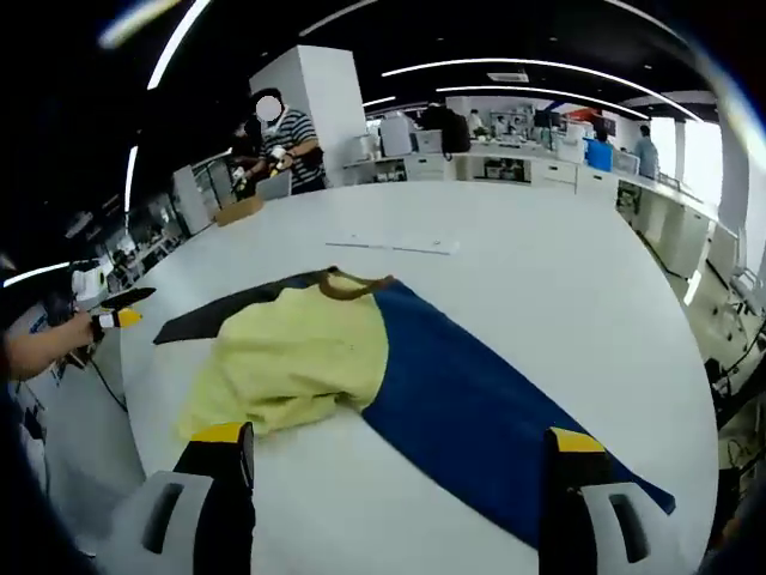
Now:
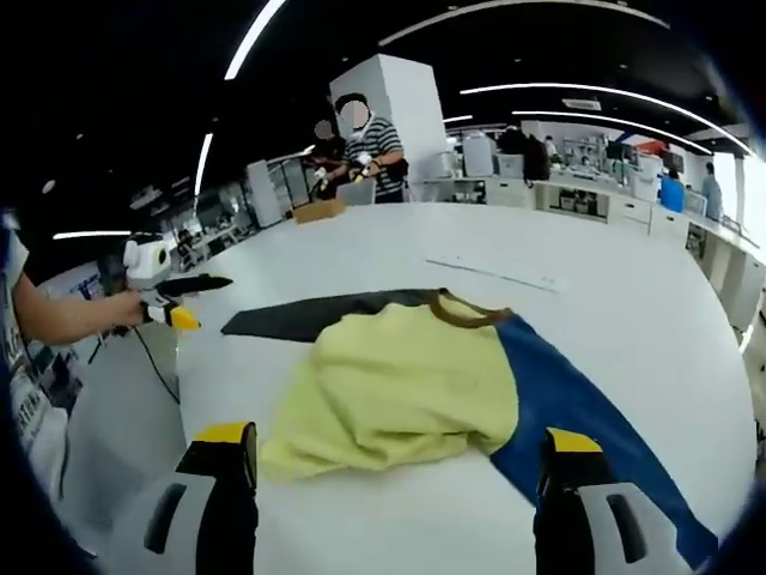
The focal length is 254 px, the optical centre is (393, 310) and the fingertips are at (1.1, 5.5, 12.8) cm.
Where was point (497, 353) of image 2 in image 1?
[374, 319]
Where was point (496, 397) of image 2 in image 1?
[367, 358]
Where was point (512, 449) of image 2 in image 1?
[382, 405]
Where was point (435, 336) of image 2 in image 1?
[320, 311]
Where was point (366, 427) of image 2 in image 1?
[249, 397]
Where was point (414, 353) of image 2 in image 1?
[298, 330]
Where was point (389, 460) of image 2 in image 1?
[268, 424]
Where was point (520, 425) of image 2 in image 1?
[387, 382]
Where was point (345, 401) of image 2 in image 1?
[235, 380]
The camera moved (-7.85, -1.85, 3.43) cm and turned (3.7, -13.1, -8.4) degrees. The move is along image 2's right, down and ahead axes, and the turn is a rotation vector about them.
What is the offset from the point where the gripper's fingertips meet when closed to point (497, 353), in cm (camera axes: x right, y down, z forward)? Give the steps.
Match in image 1: (374, 319)
Lens distortion: too large to triangulate
Depth: about 28.3 cm
Right of the camera: about 12.4 cm
Down from the camera: about 5.2 cm
From the fingertips = (right, down, depth) - fingertips = (12.4, 5.2, 28.3) - (1.1, 5.5, 12.8) = (11.3, -0.3, 15.5) cm
Would the fingertips close on that exact spot? no
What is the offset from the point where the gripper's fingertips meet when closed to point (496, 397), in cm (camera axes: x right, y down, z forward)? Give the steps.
Match in image 1: (367, 358)
Lens distortion: too large to triangulate
Depth: about 23.0 cm
Right of the camera: about 10.3 cm
Down from the camera: about 8.7 cm
From the fingertips = (right, down, depth) - fingertips = (10.3, 8.7, 23.0) - (1.1, 5.5, 12.8) = (9.2, 3.2, 10.2) cm
Would the fingertips close on that exact spot? no
